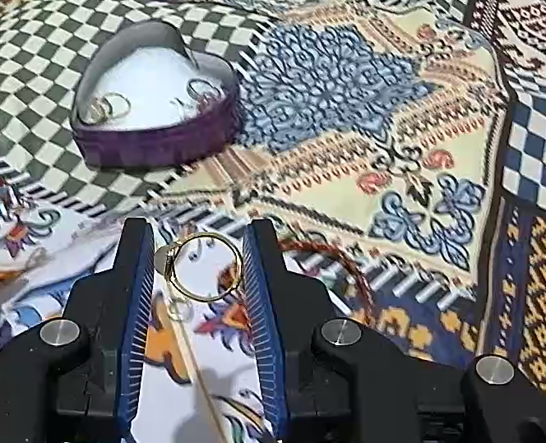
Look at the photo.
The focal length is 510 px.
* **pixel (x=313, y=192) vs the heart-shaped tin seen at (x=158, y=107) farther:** the heart-shaped tin seen at (x=158, y=107)
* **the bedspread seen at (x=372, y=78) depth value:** 32cm
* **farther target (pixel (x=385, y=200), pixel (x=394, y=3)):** pixel (x=394, y=3)
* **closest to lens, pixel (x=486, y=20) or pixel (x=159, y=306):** pixel (x=159, y=306)
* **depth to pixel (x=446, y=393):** 8cm
